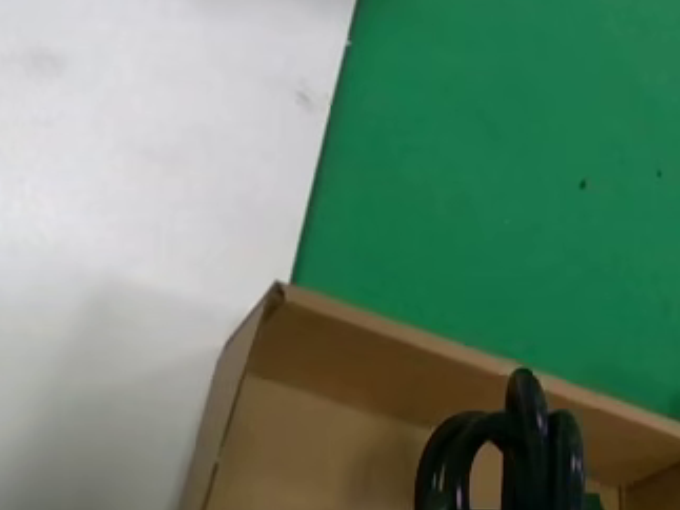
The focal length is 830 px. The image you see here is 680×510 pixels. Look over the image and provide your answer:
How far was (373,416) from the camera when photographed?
11.88 inches

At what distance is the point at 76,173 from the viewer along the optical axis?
305mm

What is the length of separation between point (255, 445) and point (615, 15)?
15.01 inches

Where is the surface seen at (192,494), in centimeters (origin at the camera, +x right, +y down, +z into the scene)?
(-4.0, 6.7, 24.3)

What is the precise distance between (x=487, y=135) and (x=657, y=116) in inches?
5.65

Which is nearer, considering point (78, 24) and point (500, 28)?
point (78, 24)

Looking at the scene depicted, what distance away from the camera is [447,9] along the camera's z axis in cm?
44.0

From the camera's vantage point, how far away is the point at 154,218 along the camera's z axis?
308 mm

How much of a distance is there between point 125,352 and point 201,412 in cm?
3.1

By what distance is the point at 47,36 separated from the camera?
0.33 meters

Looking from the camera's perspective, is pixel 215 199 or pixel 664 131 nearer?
pixel 215 199

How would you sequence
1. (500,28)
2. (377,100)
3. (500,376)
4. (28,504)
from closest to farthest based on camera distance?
1. (28,504)
2. (500,376)
3. (377,100)
4. (500,28)

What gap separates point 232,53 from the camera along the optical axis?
36.2cm

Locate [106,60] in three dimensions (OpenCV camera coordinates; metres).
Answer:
(-0.090, -0.076, 0.334)

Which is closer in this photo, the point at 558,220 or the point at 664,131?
the point at 558,220

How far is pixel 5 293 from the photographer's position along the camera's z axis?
27.5 centimetres

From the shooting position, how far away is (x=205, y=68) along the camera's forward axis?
352 millimetres

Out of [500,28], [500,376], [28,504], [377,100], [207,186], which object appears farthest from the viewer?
[500,28]

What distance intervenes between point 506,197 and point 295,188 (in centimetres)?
11.0

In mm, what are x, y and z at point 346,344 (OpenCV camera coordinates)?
(3, 28, 268)

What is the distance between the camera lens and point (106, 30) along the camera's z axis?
34.1 centimetres

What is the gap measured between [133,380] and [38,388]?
27 mm

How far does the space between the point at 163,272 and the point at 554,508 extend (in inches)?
7.37
